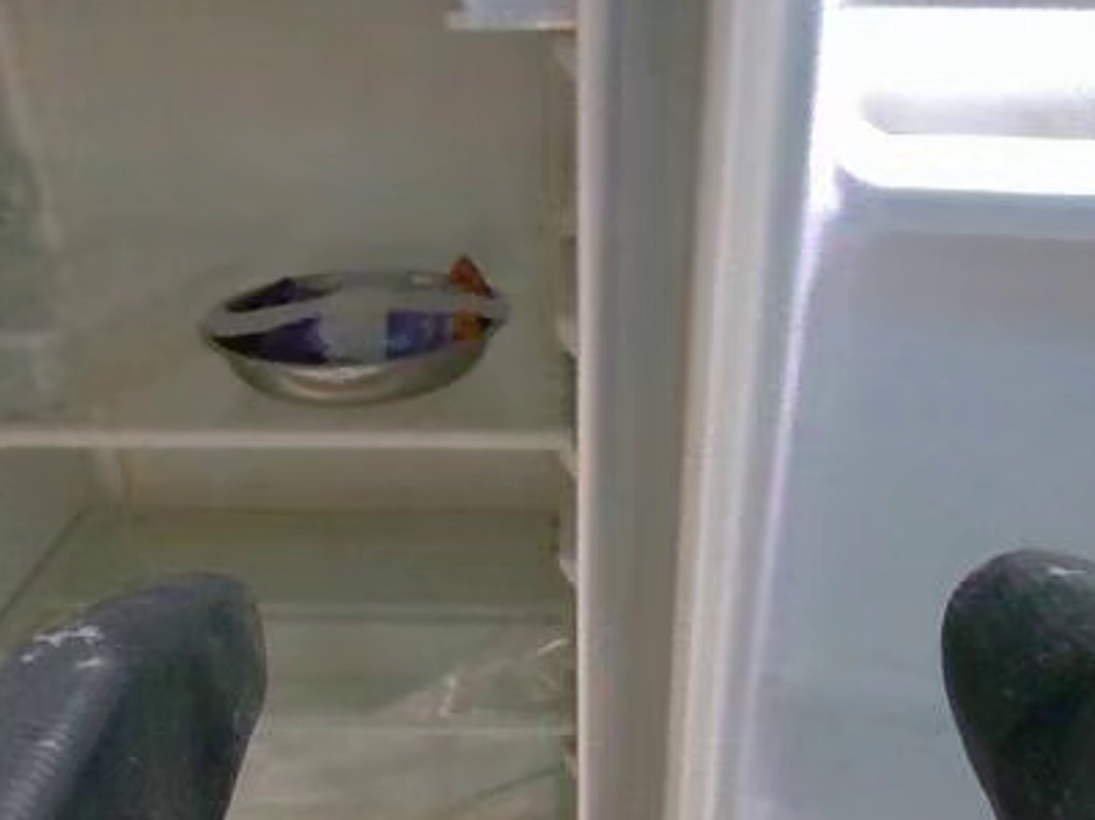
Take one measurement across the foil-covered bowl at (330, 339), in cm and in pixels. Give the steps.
Actual span ≈ 14.5 cm
Opposite edges: (217, 352), (506, 319)
Apparent span = √((506 - 217)² + (352 - 319)²) = 291 px
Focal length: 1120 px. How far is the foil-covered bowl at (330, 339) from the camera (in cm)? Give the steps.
Distance from the camera = focal length × actual span / apparent span = 1120 × 14.5 / 291 = 55.8 cm
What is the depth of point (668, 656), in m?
0.416
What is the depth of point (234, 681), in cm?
9.3
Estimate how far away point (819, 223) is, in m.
0.244
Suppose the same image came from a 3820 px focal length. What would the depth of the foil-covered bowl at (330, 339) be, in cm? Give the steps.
Distance from the camera = focal length × actual span / apparent span = 3820 × 14.5 / 291 = 190.3 cm
